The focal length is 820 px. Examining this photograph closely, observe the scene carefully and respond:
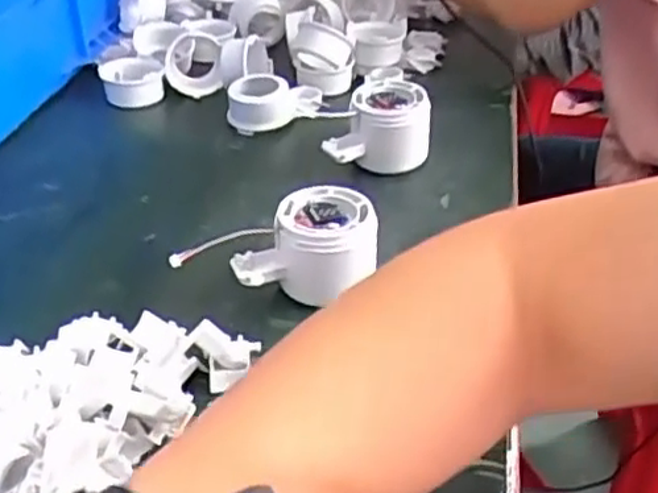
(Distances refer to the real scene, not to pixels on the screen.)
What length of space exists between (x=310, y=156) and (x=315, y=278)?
157 mm

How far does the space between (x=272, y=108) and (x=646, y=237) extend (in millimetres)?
438

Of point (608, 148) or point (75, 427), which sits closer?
point (75, 427)

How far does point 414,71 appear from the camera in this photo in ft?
2.53

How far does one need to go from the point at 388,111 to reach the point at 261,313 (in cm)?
19.6

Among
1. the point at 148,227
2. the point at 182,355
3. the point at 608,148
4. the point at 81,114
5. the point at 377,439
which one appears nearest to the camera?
the point at 377,439

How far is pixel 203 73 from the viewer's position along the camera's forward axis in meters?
0.75

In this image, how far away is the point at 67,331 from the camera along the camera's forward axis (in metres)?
0.44

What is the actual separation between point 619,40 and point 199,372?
459 millimetres

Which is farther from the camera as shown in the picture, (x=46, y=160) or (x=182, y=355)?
(x=46, y=160)

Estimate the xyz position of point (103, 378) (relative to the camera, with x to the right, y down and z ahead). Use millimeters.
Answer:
(-113, 66, 413)

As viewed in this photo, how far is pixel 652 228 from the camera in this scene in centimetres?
27.5

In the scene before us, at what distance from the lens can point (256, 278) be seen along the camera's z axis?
46.3 cm

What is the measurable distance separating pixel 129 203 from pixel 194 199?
0.187 feet

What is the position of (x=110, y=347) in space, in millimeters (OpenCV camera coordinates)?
(-116, 53, 438)

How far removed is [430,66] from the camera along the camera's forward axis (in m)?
0.79

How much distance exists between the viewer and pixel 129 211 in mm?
567

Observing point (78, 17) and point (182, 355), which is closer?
point (182, 355)

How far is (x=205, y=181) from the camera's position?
0.64 meters

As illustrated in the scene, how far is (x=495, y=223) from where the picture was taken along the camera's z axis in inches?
12.89

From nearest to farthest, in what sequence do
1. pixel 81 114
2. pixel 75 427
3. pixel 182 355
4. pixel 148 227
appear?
pixel 75 427 → pixel 182 355 → pixel 148 227 → pixel 81 114

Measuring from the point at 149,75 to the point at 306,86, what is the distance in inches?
5.24

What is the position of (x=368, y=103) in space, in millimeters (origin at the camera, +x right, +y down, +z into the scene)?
(29, -104, 597)
